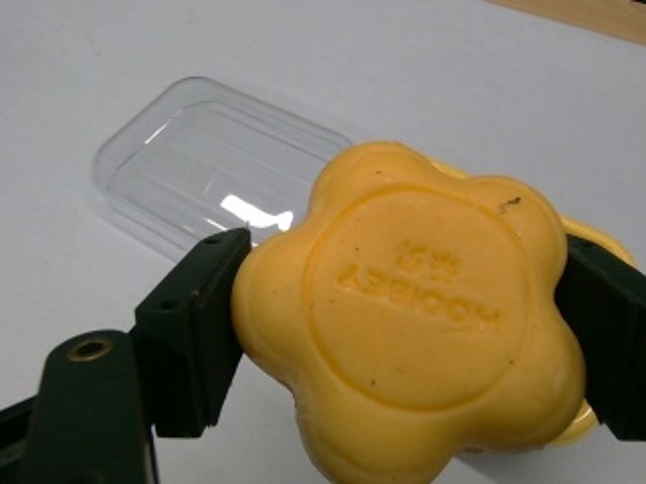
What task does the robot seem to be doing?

It seems to be picking up or putting down the object held between its jaws.

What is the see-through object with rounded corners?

A clear plastic tray or cover

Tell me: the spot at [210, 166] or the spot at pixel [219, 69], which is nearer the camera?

The spot at [210, 166] is nearer the lens.

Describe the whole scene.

A dark gripper holds a yellow-orange, flower-shaped piece with raised lettering on its face. Behind it, a clear plastic piece and another yellow object, mostly hidden, rest on a pale surface. A strip of light wood shows at the top right corner.

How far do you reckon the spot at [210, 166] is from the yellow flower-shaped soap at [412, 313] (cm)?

roughly 21.9 centimetres

